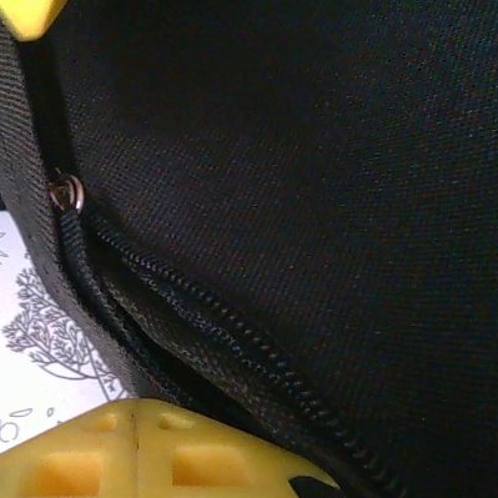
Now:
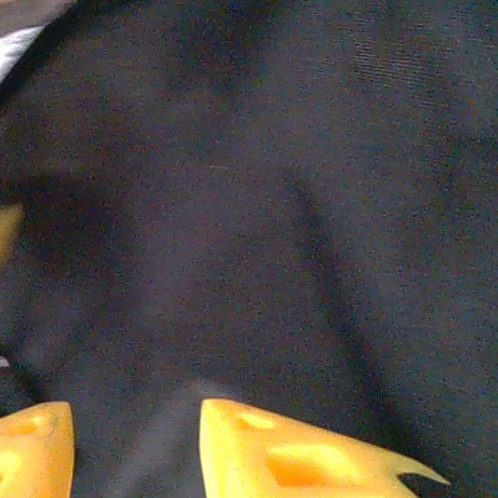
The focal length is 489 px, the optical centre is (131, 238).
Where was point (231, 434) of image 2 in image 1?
on the gripper
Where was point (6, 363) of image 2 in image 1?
moved
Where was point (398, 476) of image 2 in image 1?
on the gripper
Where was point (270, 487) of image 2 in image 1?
on the gripper
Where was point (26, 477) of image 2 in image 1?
on the gripper
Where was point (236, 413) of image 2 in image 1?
on the gripper
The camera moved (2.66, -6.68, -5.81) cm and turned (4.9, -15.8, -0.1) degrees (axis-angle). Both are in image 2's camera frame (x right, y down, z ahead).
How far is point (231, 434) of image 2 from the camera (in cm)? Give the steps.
In image 1: it moves with the camera, so can't triangulate
Estimated depth ≈ 7.5 cm
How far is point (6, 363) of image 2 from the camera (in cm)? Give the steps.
In image 1: it moved, so can't triangulate
Estimated depth ≈ 20.6 cm
